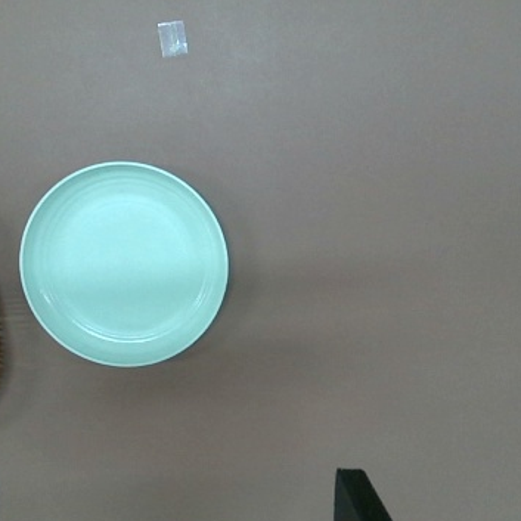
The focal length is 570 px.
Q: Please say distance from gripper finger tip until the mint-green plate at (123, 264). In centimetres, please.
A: 41.0 centimetres
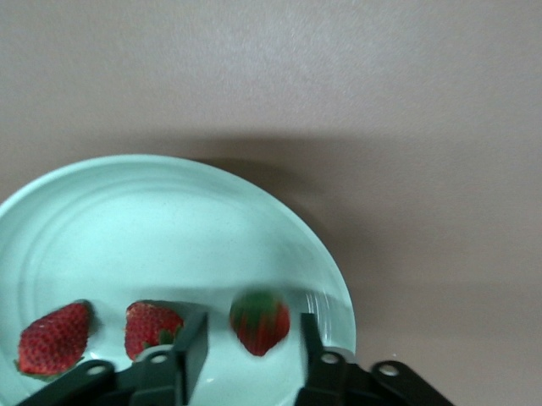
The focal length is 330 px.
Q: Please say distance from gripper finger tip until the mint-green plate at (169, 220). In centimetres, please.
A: 7.0 centimetres
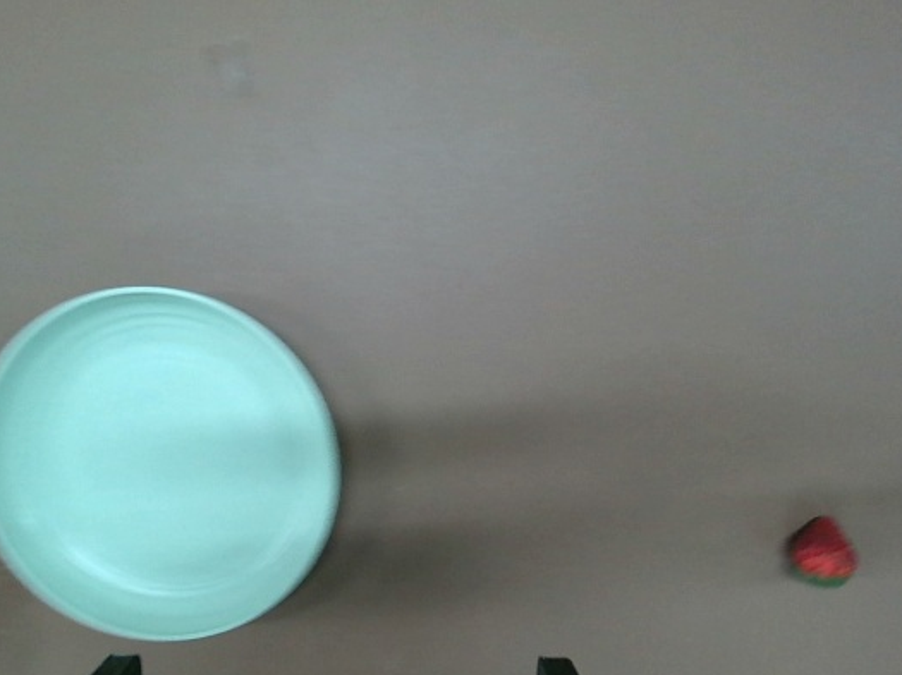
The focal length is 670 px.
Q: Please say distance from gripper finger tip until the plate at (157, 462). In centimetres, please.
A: 25.0 centimetres
